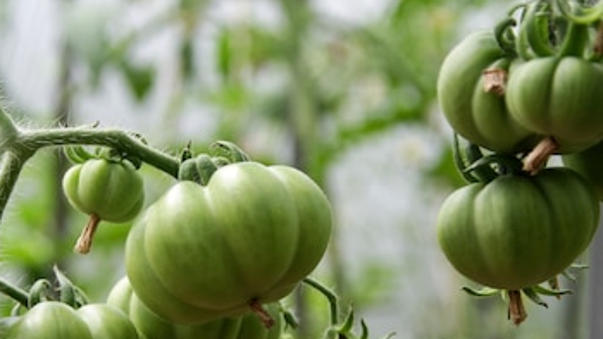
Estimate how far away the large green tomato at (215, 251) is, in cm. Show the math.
Opposite edges: (126, 241), (329, 241)
Actual span ≈ 6.1 cm
Apparent span = 329 − 126 = 203 px
Focal length ≈ 1300 px
Depth = focal length × actual span / apparent span = 1300 × 6.1 / 203 = 39.1 cm
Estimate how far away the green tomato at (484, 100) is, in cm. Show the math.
Opposite edges: (470, 34), (507, 153)
Actual span ≈ 3.7 cm
Apparent span = √((507 − 470)² + (153 − 34)²) = 125 px
Depth = focal length × actual span / apparent span = 1300 × 3.7 / 125 = 38.5 cm
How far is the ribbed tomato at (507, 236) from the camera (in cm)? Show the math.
Opposite edges: (435, 228), (597, 228)
Actual span ≈ 4.7 cm
Apparent span = 597 − 435 = 162 px
Depth = focal length × actual span / apparent span = 1300 × 4.7 / 162 = 37.7 cm
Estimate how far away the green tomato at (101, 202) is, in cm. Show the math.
Opposite edges: (90, 157), (89, 251)
Actual span ≈ 3.1 cm
Apparent span = √((90 − 89)² + (251 − 157)²) = 94 px
Depth = focal length × actual span / apparent span = 1300 × 3.1 / 94 = 42.9 cm
